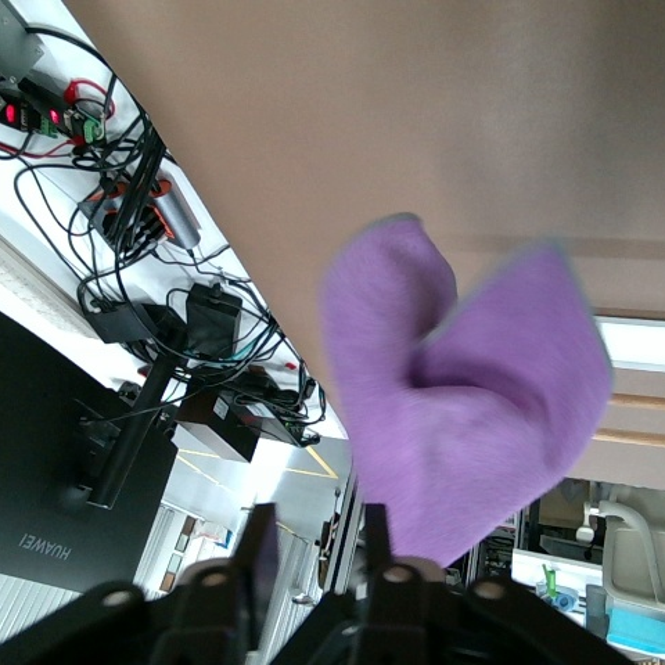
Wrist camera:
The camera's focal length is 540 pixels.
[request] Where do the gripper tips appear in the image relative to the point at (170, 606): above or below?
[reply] above
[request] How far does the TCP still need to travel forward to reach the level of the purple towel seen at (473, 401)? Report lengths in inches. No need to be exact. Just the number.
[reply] 5
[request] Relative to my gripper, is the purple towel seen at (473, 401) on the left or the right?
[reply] right
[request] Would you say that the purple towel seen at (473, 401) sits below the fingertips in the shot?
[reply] no
